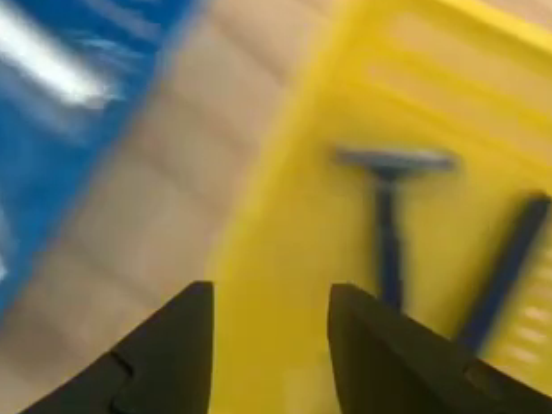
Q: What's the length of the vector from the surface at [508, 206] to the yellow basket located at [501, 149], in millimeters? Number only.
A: 20
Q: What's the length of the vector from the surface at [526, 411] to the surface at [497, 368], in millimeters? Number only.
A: 8
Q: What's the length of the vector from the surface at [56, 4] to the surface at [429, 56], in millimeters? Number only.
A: 122
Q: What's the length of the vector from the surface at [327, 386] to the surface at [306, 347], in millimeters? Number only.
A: 15
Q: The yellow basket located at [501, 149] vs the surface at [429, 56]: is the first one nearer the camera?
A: No.
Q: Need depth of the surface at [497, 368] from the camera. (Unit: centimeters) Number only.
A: 7
